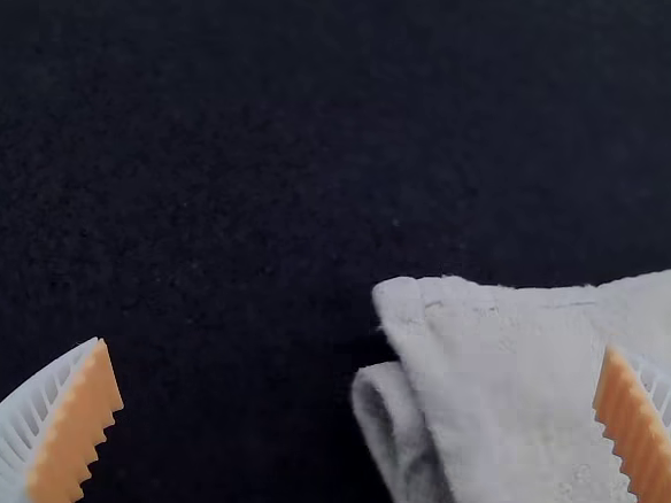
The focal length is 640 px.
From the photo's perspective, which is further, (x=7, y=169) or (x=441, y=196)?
(x=441, y=196)

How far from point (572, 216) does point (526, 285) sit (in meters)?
0.045

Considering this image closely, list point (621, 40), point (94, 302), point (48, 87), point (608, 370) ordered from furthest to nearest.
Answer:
point (621, 40) → point (48, 87) → point (94, 302) → point (608, 370)

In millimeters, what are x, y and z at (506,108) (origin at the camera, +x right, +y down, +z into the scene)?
(75, -63, 266)

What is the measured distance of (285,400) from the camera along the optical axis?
0.181 metres

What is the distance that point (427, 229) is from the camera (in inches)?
8.76

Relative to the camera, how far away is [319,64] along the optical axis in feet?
0.811

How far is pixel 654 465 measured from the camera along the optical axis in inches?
3.50

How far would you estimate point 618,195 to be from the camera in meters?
0.262

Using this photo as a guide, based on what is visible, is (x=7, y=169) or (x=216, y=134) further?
(x=216, y=134)

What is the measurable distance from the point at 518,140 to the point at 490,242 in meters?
0.058

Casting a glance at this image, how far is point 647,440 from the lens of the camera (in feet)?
0.305

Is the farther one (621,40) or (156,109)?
(621,40)

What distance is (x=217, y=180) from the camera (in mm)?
209

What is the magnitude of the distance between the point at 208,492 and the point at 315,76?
16.1cm

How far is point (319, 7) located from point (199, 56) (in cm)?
6.5

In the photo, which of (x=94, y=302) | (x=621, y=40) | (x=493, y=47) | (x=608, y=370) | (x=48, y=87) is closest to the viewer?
(x=608, y=370)

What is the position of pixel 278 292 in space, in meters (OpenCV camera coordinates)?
(-0.018, 0.013, 0.196)

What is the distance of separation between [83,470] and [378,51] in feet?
0.704

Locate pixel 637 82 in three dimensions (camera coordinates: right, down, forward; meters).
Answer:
(0.171, -0.098, 0.314)

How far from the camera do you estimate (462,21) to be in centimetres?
29.0

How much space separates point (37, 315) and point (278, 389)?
77mm

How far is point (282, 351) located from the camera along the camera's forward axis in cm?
18.7
